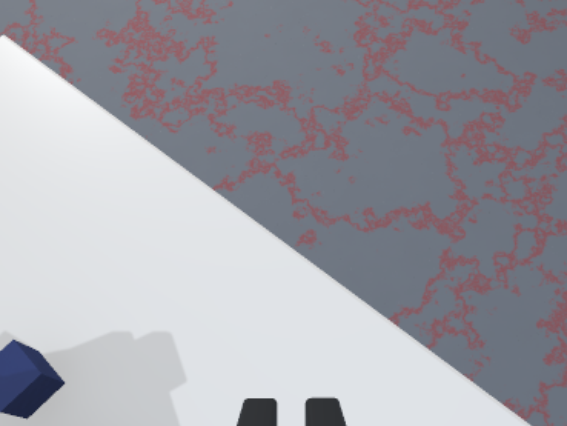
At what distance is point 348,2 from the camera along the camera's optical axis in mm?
1184

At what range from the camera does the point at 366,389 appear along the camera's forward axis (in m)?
0.223

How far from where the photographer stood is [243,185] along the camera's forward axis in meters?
1.014

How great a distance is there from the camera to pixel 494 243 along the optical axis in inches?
35.83

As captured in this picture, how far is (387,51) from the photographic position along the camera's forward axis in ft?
3.656

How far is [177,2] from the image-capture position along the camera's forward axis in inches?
48.81

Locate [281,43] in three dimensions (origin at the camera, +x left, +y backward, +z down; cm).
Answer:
(0.3, -115.4, -33.5)

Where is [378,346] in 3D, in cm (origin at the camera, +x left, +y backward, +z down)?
(-3.9, -23.1, 5.6)

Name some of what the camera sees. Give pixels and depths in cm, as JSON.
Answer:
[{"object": "cube", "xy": [19, 380], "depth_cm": 22.0}]

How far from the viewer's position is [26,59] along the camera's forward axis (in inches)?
12.91

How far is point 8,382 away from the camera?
22.0 centimetres
